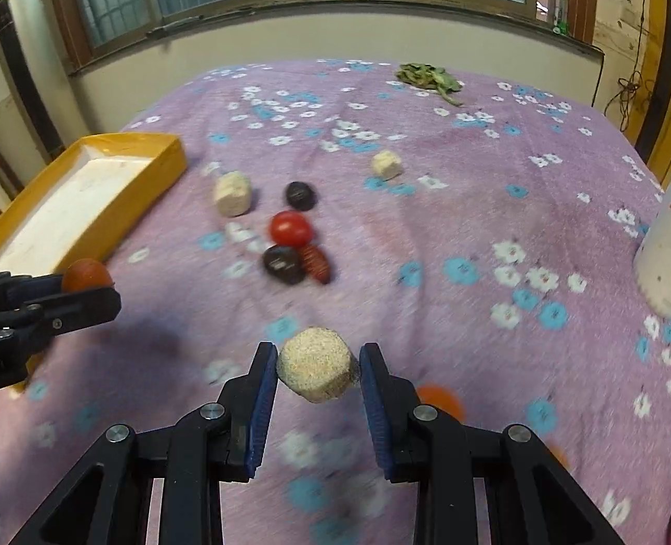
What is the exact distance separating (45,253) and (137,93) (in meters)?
1.588

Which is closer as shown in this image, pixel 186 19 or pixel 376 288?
pixel 376 288

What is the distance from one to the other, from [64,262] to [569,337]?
0.386 meters

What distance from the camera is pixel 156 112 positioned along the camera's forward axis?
45.8 cm

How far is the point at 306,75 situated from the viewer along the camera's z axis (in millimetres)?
494

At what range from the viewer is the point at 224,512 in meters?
0.123

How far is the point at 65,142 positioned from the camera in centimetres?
121.8

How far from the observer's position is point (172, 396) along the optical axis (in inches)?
6.46

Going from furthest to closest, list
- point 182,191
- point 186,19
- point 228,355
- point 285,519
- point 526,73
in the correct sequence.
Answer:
point 186,19, point 526,73, point 182,191, point 228,355, point 285,519

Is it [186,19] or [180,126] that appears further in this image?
[186,19]

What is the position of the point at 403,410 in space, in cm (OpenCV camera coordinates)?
(1.9, 3.7, 7.9)

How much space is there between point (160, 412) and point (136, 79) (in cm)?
179.0

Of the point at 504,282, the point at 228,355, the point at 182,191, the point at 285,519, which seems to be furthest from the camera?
the point at 182,191

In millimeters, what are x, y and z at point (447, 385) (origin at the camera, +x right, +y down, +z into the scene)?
(64, 63, 164)

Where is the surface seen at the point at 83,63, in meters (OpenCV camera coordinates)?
(-1.491, -1.268, 1.142)

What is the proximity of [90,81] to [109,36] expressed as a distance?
12.91 inches

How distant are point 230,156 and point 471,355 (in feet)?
1.006

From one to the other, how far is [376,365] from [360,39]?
4.136ft

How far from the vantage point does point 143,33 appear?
42.52 inches

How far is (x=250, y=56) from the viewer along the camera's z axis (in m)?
1.092

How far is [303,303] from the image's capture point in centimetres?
20.2

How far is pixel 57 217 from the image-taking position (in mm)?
284

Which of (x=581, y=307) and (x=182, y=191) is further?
(x=182, y=191)
